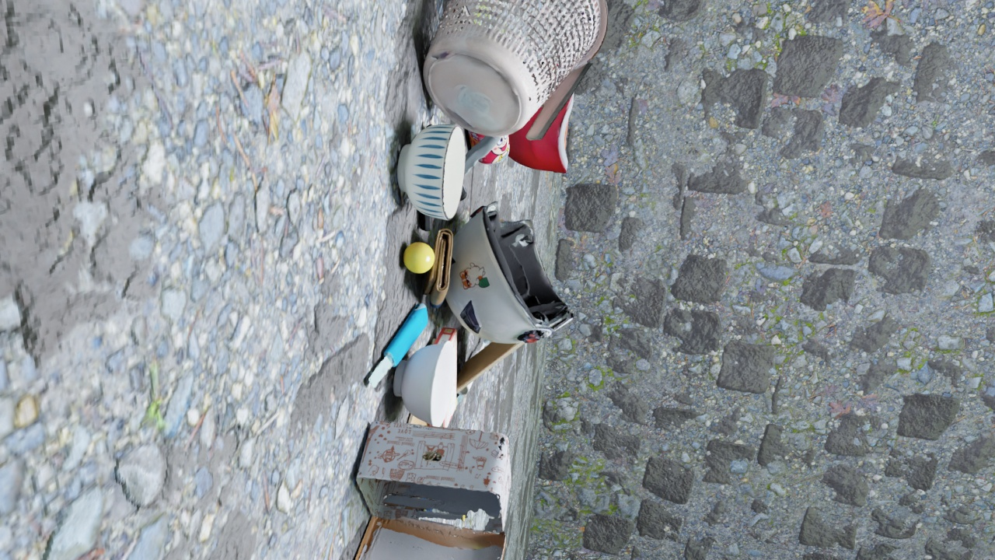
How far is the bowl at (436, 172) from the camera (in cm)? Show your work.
Opposite edges: (437, 124), (437, 219)
True span parallel to the image plane ≈ 11.6 cm
Span in pixels = 219 - 124 = 95 px
Focal length ≈ 710 px
Distance from the camera = focal length · true span / span in pixels = 710 · 11.6 / 95 = 86.7 cm
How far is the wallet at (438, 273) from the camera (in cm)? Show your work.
Opposite edges: (449, 229), (433, 307)
True span parallel to the image plane ≈ 11.2 cm
Span in pixels = √((449 - 433)² + (307 - 229)²) = 80 px
Distance from the camera = focal length · true span / span in pixels = 710 · 11.2 / 80 = 99.4 cm
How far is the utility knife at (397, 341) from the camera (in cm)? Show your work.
Opposite edges: (426, 306), (370, 387)
True span parallel to the image plane ≈ 12.7 cm
Span in pixels = √((426 - 370)² + (387 - 306)²) = 98 px
Distance from the camera = focal length · true span / span in pixels = 710 · 12.7 / 98 = 92.0 cm
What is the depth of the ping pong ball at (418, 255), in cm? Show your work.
Opposite edges: (402, 258), (435, 258)
True span parallel to the image plane ≈ 4.2 cm
Span in pixels = 435 - 402 = 33 px
Distance from the camera = focal length · true span / span in pixels = 710 · 4.2 / 33 = 90.4 cm
